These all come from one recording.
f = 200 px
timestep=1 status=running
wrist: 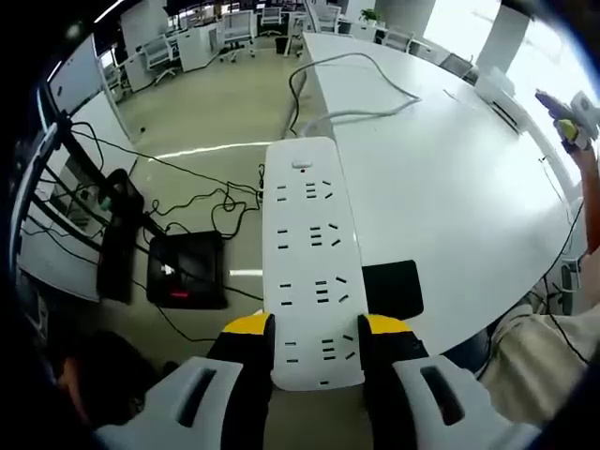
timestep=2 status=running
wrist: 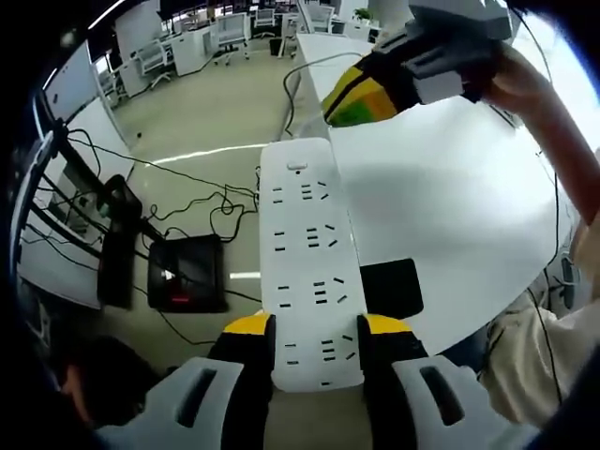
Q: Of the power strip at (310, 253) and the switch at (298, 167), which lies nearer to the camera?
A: the power strip
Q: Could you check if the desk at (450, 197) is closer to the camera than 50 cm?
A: yes
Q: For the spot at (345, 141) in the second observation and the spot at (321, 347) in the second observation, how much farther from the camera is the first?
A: about 11.1 cm
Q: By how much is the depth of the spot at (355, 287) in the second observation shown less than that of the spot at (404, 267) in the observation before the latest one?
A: 2.4 cm
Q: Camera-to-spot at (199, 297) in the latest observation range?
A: about 73.1 cm
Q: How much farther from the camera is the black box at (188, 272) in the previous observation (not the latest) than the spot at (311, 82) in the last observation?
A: 43.1 cm
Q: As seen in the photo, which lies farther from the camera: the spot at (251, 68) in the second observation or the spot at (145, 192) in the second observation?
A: the spot at (251, 68) in the second observation
